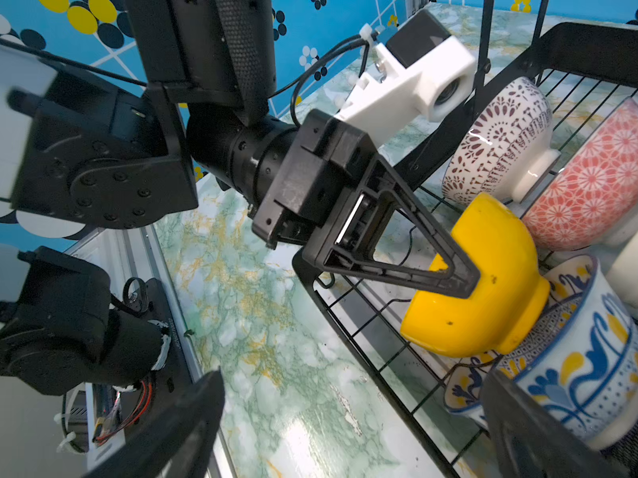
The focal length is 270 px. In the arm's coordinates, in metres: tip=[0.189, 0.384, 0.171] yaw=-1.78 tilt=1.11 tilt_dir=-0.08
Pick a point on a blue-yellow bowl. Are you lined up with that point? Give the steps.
Blue-yellow bowl: at (582, 363)
Going straight down, the gripper lands at: (394, 419)
Gap right in the image ≈ 0.093 m
Gap up in the image ≈ 0.011 m
Image right, in the arm's axes = (cos(yaw), sin(yaw)) = (cos(-1.78), sin(-1.78)) = (-0.208, -0.978)
Image up, in the arm's axes = (-sin(yaw), cos(yaw)) = (0.978, -0.208)
Move = gap right × image right + gap up × image up = 0.093 × (-0.208, -0.978) + 0.011 × (0.978, -0.208) = (-0.009, -0.093) m
Goal = tip + move = (0.189, 0.384) + (-0.009, -0.093) = (0.180, 0.291) m
Length of the move = √((-0.009)² + (-0.093)²) = 0.093 m
Lined up (within 0.02 m)? 0.093 ≥ 0.02, so no
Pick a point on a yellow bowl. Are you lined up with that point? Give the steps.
Yellow bowl: at (482, 290)
Going straight down, the gripper lands at: (394, 419)
Gap right in the image ≈ 0.062 m
Gap up in the image ≈ 0.046 m
Image right, in the arm's axes = (cos(yaw), sin(yaw)) = (cos(-1.78), sin(-1.78)) = (-0.208, -0.978)
Image up, in the arm's axes = (-sin(yaw), cos(yaw)) = (0.978, -0.208)
Move = gap right × image right + gap up × image up = 0.062 × (-0.208, -0.978) + 0.046 × (0.978, -0.208) = (0.032, -0.070) m
Goal = tip + move = (0.189, 0.384) + (0.032, -0.070) = (0.221, 0.314) m
Length of the move = √(0.032² + (-0.070)²) = 0.077 m
Lined up (within 0.02 m)? 0.077 ≥ 0.02, so no
